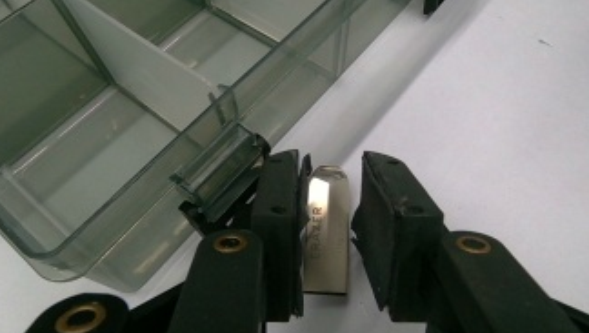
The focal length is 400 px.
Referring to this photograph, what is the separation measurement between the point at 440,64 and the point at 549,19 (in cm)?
5.2

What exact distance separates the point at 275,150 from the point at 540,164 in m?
0.09

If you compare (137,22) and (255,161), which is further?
(137,22)

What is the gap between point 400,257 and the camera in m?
0.08

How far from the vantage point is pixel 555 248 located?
0.11 metres

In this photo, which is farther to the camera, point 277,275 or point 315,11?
point 315,11

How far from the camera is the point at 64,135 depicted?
0.445 ft

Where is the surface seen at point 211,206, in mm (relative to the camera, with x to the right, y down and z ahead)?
(-20, 10, 94)

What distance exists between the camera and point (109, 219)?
0.261 feet

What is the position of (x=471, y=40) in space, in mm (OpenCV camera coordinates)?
(68, -48, 150)

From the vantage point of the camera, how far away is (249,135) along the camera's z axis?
3.71 inches

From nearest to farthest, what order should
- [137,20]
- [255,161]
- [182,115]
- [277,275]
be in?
[277,275], [255,161], [182,115], [137,20]

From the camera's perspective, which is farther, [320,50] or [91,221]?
[320,50]

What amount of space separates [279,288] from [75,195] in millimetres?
86

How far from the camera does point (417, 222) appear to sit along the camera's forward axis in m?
0.07

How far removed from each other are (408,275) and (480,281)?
0.02m

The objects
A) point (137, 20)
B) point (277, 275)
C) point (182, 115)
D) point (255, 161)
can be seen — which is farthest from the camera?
point (137, 20)

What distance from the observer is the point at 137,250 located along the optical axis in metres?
0.09

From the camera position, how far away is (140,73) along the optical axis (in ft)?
0.38

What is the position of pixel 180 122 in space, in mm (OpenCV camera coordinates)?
(-35, -13, 125)

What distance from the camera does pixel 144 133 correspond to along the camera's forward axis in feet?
0.44

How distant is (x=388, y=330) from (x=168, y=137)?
0.09 m

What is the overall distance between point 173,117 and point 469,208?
9.5cm
